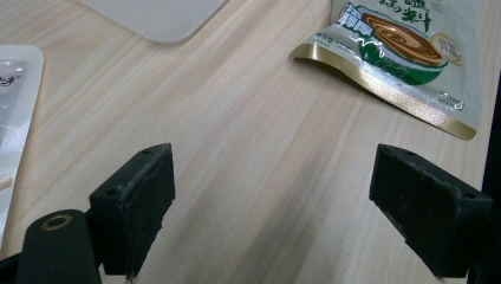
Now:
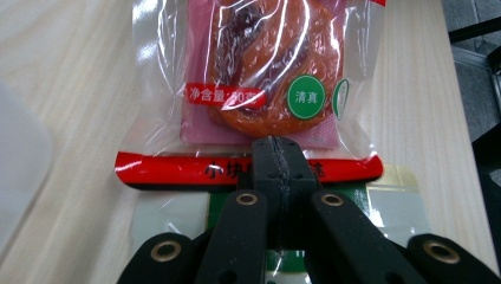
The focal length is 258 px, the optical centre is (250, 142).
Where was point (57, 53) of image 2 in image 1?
out of view
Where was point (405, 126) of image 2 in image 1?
out of view
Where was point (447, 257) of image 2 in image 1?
on the gripper
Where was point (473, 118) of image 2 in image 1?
out of view
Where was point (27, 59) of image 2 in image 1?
out of view
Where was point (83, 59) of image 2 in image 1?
out of view
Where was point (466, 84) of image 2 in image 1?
out of view
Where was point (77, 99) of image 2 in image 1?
out of view
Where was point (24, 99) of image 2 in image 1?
out of view
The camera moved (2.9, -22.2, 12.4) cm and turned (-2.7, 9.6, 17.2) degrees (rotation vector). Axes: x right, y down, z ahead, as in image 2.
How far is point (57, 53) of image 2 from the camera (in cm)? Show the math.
Same point in image 1: out of view, so can't triangulate
Depth: about 13.1 cm
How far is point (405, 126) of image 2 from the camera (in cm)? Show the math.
Same point in image 1: out of view, so can't triangulate
Depth: about 14.1 cm
